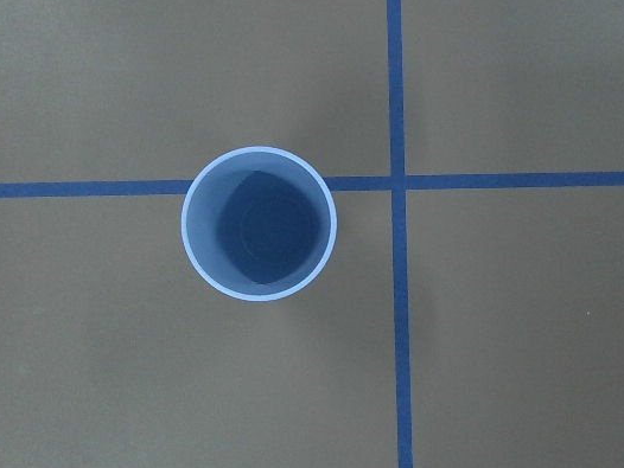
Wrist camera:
Let me check the distance from the spot at (482, 306) to the spot at (196, 69). (in cm)
Around 25.9 centimetres.
Give me the depth of the spot at (221, 431). (in cm)
It's roughly 38.2 centimetres from the lens.
How far is it from the spot at (316, 311) over to the spot at (221, 431) (cm)?
It comes to 10.5 centimetres.
what is distance of the spot at (196, 69) to the camera
(in cm)
Close to 38.6 centimetres.
The spot at (212, 379) and the spot at (273, 339): distance (cm)?
I get 5.0 centimetres.
